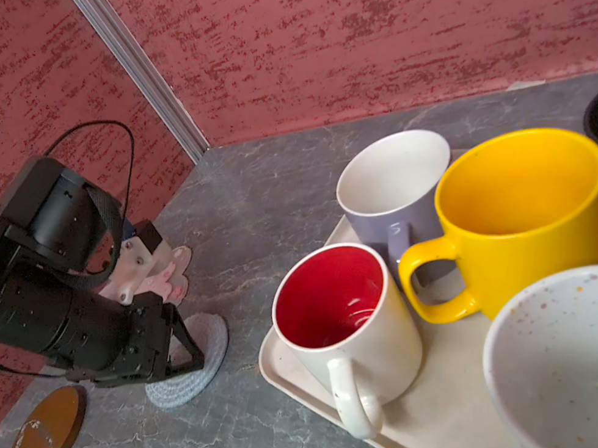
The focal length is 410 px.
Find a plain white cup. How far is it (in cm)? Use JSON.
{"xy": [341, 315], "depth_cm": 32.7}
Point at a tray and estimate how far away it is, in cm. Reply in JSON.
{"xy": [443, 422], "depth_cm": 26.4}
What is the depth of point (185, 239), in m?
0.629
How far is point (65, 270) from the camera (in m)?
0.302
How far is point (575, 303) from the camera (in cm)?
19.0
